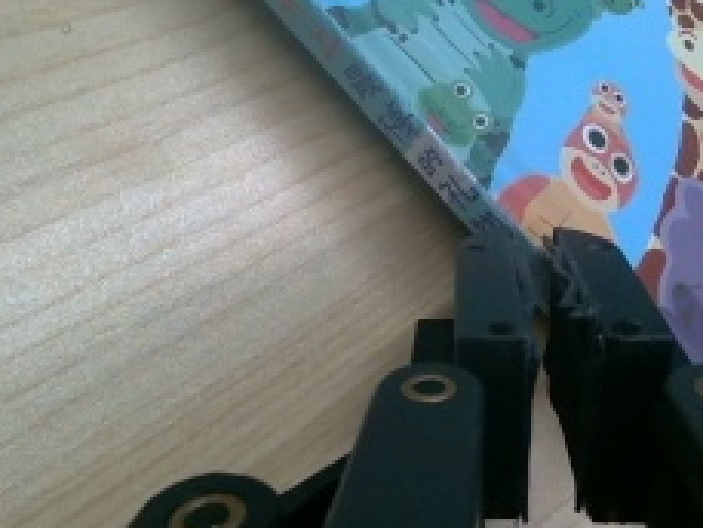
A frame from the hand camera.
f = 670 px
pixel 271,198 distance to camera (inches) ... 4.5
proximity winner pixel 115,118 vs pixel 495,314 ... pixel 495,314
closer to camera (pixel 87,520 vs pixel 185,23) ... pixel 87,520
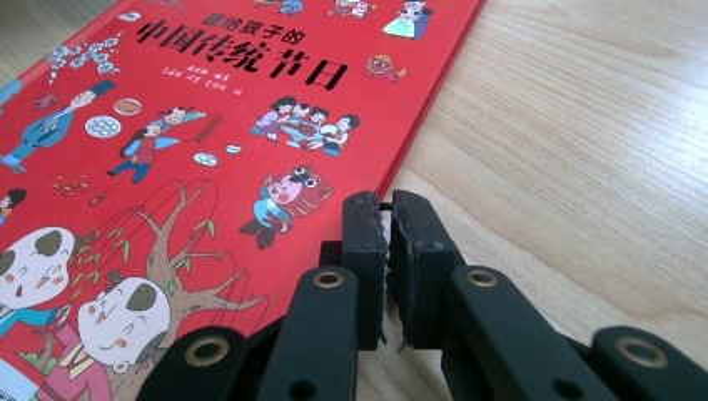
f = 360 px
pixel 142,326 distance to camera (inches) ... 3.8
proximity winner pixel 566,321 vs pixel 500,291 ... pixel 500,291
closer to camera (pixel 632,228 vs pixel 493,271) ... pixel 493,271
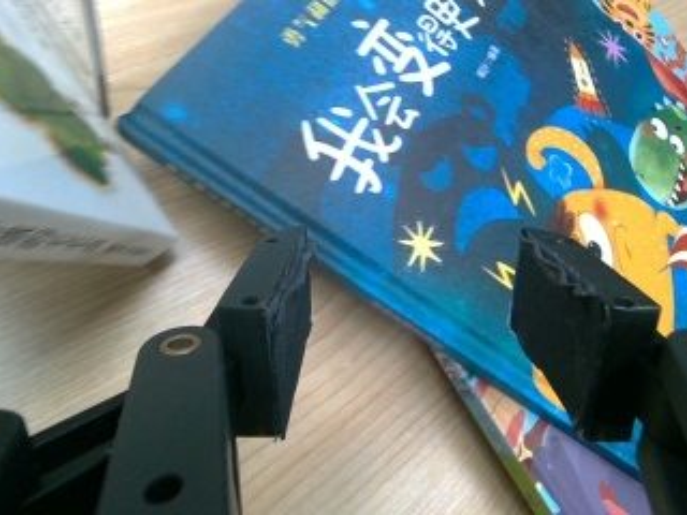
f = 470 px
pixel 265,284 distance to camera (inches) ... 3.2
